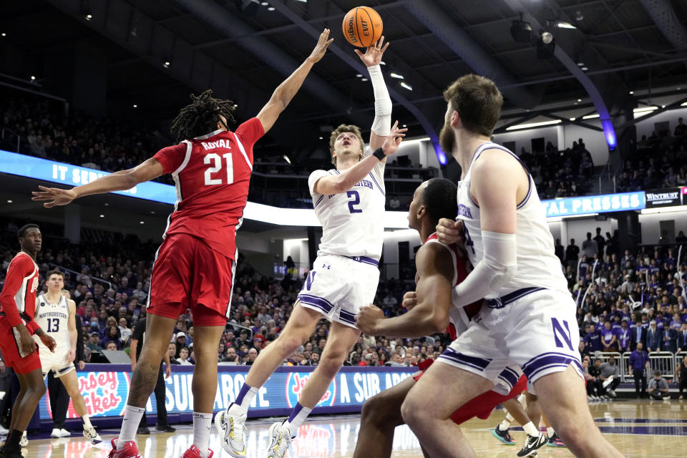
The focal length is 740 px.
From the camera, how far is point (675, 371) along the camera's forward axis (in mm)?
21188

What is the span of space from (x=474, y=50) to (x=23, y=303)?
2378 centimetres

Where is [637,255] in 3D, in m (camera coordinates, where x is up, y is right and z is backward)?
(-1.08, 12.18, -30.61)

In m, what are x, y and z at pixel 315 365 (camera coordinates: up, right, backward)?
(-2.97, -0.62, -16.11)

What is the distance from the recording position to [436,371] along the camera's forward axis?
341 cm

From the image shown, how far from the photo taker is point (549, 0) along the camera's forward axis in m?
24.8

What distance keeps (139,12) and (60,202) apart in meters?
25.7

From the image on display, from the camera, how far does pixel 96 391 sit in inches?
421

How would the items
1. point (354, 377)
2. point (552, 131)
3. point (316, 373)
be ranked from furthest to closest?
point (552, 131)
point (354, 377)
point (316, 373)

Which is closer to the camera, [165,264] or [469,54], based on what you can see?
[165,264]

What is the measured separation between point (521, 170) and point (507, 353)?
2.71 ft

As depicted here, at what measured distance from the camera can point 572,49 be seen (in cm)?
2700

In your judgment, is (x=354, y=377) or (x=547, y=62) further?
(x=547, y=62)

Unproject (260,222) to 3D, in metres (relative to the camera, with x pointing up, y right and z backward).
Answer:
(0.28, -3.81, -34.12)

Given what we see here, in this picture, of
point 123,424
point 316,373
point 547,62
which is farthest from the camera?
point 547,62

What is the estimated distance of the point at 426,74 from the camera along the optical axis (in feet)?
103

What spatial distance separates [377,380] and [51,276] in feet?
27.6

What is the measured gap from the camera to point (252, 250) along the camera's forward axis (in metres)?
38.7

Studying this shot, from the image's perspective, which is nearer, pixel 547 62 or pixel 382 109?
pixel 382 109

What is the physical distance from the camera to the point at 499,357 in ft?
11.2

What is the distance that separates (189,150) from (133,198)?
925 inches

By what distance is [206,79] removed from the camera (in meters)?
31.3

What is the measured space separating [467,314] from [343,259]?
7.61ft
